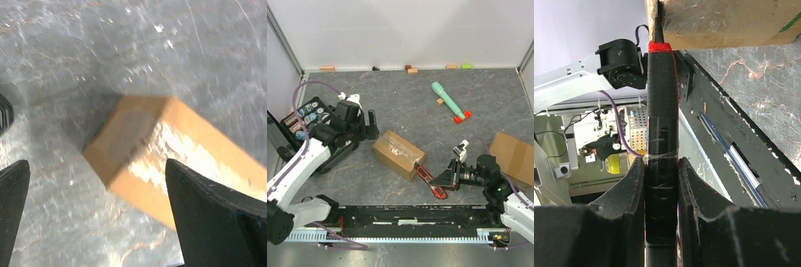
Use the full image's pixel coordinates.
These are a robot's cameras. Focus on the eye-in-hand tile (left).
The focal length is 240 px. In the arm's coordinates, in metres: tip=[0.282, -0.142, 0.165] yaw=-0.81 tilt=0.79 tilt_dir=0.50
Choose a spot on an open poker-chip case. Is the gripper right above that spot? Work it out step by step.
Open poker-chip case: pixel (1, 108)
Spot straight below the gripper: (66, 134)
Offset right in the image ≈ -0.067 m
Offset up in the image ≈ 0.034 m
Image right, in the arm's axes = (cos(yaw), sin(yaw)) = (cos(-0.81), sin(-0.81)) = (0.689, -0.724)
Image up, in the arm's axes = (-sin(yaw), cos(yaw)) = (0.724, 0.689)
Move = offset right × image right + offset up × image up = -0.067 × (0.689, -0.724) + 0.034 × (0.724, 0.689) = (-0.022, 0.072) m
New position = tip + move = (0.282, -0.142) + (-0.022, 0.072) = (0.260, -0.070) m
Length of the move = √((-0.022)² + 0.072²) = 0.075 m
Lined up (within 0.02 m)? 0.075 ≥ 0.02, so no
